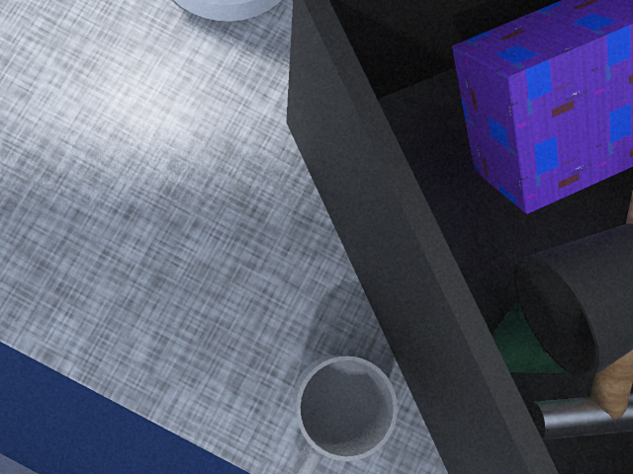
What's the distance from my viewpoint to the point at column 585, row 334? Use centimeters. Roughly is fine.
44

Which would the camera see as farther away: the point at column 484, row 98 or the point at column 383, row 405?
point at column 383, row 405

Which is more close to camera, the point at column 607, row 190 or the point at column 433, row 423?
point at column 433, row 423

How far away does the point at column 527, row 392 sit from the point where this was shot? Use centimeters. Roughly is fine.
53

What's the distance between the point at column 307, row 452 and the point at column 433, row 423? Use centimeters. Roughly is fine.
10

Give me the range from the camera to the point at column 307, row 452. Use centimeters. Roughly is fine.
49

